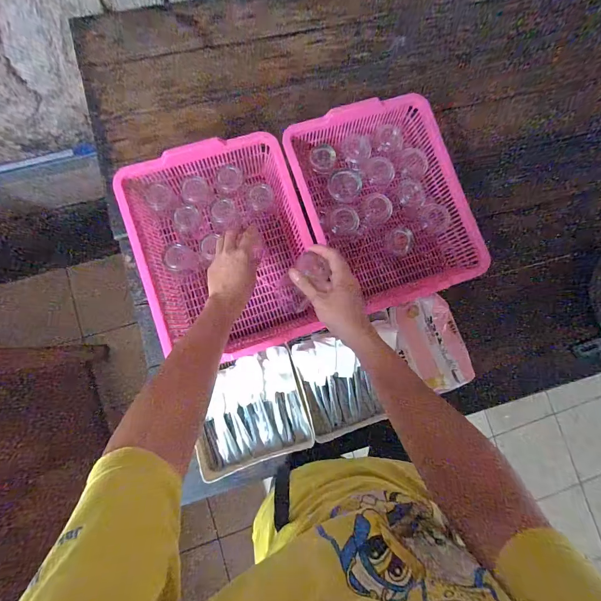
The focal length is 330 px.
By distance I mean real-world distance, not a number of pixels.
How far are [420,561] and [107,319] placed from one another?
4.561ft

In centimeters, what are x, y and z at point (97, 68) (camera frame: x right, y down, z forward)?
(-43.4, -49.8, 71.4)

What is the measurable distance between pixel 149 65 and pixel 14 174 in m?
0.808

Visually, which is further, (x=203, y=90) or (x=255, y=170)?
(x=203, y=90)

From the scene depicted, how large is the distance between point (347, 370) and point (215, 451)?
0.978ft

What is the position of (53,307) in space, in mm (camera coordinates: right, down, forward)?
(-971, 26, 1311)

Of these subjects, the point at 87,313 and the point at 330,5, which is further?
the point at 87,313

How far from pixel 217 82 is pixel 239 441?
0.783 m

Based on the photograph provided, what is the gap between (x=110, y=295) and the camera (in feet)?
4.461

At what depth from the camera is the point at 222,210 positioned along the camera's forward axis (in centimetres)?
62.8

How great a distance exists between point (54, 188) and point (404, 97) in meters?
1.294

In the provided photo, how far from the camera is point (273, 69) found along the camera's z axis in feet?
2.502

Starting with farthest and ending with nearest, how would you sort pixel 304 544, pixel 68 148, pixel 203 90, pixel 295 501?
1. pixel 68 148
2. pixel 203 90
3. pixel 295 501
4. pixel 304 544

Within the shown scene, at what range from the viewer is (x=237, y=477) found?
66.6 cm

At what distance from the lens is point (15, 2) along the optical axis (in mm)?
760

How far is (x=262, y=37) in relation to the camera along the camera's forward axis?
2.539ft

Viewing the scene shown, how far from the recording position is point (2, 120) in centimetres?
102.5

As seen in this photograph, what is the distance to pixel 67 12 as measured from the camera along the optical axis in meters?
0.803

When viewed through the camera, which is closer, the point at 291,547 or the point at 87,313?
the point at 291,547

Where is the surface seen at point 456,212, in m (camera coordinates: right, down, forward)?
(0.312, -0.176, 0.666)

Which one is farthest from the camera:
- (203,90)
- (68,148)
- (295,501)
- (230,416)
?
(68,148)

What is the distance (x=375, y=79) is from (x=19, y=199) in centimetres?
131.1

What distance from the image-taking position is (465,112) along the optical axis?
717mm
